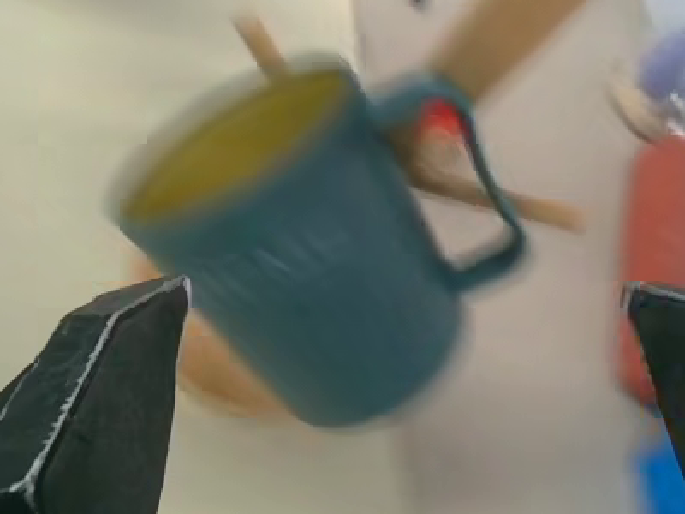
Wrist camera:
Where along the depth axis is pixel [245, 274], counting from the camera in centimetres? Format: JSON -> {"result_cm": 18.2}
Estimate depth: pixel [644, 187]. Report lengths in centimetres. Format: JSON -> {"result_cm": 57.0}
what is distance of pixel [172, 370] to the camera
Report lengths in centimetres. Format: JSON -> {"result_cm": 9.4}
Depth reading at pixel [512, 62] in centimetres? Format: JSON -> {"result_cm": 18.0}
